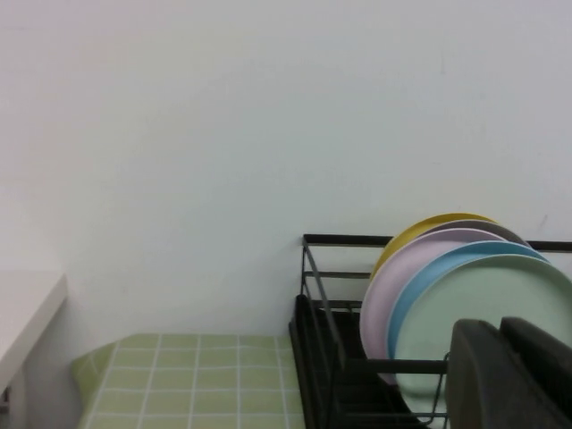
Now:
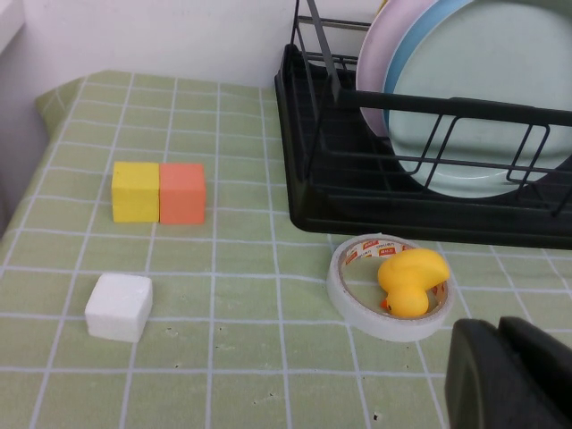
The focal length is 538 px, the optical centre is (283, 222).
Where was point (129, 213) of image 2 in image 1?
out of view
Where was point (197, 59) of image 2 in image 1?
[218, 314]
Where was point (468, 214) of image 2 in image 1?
out of view
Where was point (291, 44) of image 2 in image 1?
[301, 295]
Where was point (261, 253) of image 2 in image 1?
out of view
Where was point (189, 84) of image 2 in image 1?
[211, 340]
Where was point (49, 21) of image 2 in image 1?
[89, 294]
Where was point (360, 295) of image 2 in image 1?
out of view
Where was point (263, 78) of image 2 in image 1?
[277, 324]
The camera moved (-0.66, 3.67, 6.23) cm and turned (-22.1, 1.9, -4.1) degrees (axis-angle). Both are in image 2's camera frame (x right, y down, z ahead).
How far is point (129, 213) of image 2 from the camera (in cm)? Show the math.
In image 1: out of view, so can't triangulate
Depth by eye ≈ 44.8 cm
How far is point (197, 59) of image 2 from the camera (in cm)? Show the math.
In image 1: (218, 314)
Lens distortion: small
With the camera's turn undone = (218, 314) rotated by (22.1, -1.9, 4.1) degrees = (200, 98)
Shift in y = 98 - 59 = 39 px
Pixels from centre = 98 - 222 = -124 px
Depth = (focal length · move down - pixels from centre · move ahead) / shift = (538 · 3.67 - (-124) · 6.23) / 39 = (1974.46 - (-772.52)) / 39 = 2746.98 / 39 = 70.4 cm
